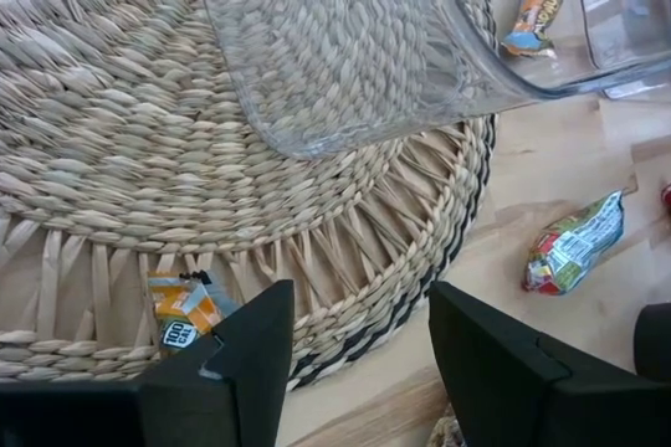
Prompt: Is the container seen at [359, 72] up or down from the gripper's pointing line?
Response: up

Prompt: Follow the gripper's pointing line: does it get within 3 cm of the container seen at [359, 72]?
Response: No

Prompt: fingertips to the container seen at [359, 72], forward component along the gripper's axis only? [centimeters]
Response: 10.9

